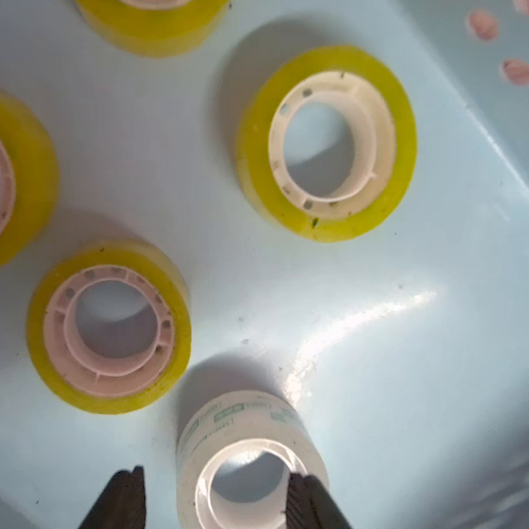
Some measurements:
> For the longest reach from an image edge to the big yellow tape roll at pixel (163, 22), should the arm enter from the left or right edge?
right
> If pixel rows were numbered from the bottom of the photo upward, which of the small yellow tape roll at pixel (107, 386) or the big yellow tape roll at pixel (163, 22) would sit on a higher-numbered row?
the big yellow tape roll
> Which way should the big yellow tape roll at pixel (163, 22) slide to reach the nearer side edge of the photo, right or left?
left
